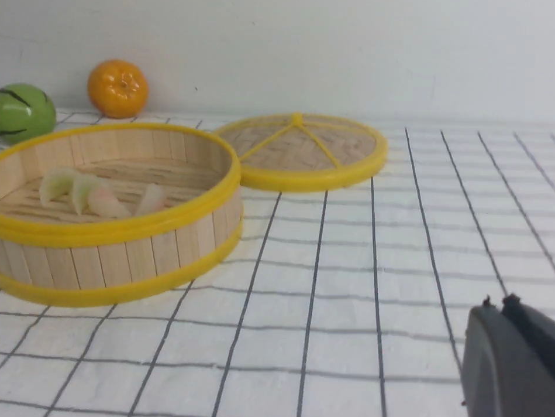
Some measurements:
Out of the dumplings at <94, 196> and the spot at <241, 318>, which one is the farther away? The dumplings at <94, 196>.
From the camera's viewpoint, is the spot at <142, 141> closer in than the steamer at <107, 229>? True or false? False.
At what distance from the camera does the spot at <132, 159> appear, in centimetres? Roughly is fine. 57 cm.
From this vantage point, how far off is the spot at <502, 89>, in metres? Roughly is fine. 0.73 m.
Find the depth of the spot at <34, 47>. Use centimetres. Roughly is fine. 81 cm.
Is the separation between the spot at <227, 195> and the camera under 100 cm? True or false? True.
